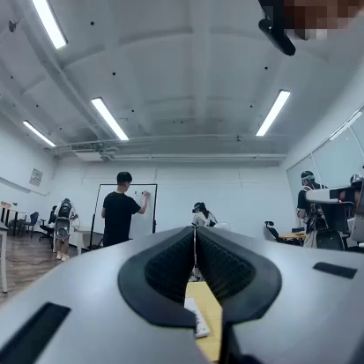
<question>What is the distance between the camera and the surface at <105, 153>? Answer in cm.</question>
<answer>~381.4 cm</answer>
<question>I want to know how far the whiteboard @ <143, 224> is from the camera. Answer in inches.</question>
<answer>~81.3 in</answer>
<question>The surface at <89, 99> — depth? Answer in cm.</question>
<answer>~263.0 cm</answer>
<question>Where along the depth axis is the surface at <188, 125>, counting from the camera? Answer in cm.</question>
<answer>~380.3 cm</answer>
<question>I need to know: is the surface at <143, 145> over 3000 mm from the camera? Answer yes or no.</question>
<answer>yes</answer>
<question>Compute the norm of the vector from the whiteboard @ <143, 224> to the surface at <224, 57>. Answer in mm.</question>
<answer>~3366 mm</answer>
